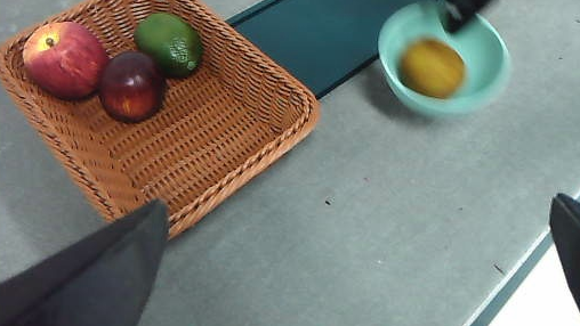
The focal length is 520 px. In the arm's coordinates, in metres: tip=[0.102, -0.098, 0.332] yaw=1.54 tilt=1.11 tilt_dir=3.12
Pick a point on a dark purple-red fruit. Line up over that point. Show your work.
Dark purple-red fruit: pixel (131, 88)
Where the gripper would land: below the picture
Error right in the picture ≈ -0.217 m
Error up in the picture ≈ 0.267 m
Picture right, in the arm's axes = (cos(yaw), sin(yaw)) = (cos(1.54), sin(1.54)) = (0.031, 1.000)
Picture up, in the arm's axes = (-sin(yaw), cos(yaw)) = (-1.000, 0.031)
Move = error right * picture right + error up * picture up = -0.217 * (0.031, 1.000) + 0.267 * (-1.000, 0.031) = (-0.274, -0.209) m
Target = tip + move = (0.102, -0.098) + (-0.274, -0.209) = (-0.172, -0.307) m
Distance to move = sqrt((-0.274)^2 + (-0.209)^2) = 0.345 m
Already lined up (within 0.02 m)? 0.345 >= 0.02, so no
